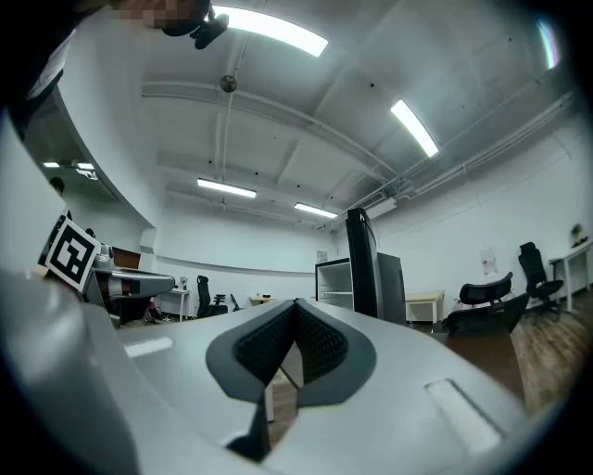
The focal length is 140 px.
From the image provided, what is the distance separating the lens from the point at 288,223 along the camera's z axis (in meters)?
4.478

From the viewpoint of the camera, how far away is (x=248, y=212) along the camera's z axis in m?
3.964

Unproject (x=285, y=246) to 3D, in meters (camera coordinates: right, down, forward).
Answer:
(-0.343, 0.391, 4.216)

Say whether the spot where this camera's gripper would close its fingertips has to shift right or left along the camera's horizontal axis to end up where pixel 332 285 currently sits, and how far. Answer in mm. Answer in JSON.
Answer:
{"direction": "right", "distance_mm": 237}

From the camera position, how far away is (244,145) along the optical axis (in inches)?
89.84

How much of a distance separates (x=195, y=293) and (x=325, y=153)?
430.4cm

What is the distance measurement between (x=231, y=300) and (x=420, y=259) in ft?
15.045

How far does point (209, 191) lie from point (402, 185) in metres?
4.555

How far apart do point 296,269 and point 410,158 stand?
416.0cm

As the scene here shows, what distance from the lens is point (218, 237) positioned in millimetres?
3417

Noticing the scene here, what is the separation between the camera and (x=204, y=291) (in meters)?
2.274

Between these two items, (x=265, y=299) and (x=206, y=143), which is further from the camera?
(x=265, y=299)

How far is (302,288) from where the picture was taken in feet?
13.462

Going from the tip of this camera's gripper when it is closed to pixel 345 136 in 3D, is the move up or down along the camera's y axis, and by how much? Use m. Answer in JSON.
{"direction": "up", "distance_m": 1.701}

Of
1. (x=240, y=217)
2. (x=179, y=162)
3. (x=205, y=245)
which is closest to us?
(x=179, y=162)

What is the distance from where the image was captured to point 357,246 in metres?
0.223

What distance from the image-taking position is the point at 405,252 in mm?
2850

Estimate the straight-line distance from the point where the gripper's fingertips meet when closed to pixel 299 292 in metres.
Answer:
4.283

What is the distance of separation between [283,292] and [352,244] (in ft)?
13.062

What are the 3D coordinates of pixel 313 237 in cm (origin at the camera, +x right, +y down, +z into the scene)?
(56.5, 15.4, 474.9)

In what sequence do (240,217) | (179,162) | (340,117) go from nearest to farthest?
(340,117), (179,162), (240,217)

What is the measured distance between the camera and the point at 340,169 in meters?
2.865

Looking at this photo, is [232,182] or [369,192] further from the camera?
[369,192]

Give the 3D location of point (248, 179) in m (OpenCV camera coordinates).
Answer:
(-1.082, -1.207, 2.926)

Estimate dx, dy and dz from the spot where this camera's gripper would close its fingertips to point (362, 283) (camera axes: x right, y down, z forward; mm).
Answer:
(110, 25, 95)

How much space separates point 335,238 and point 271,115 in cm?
434.9

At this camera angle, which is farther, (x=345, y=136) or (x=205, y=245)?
(x=205, y=245)
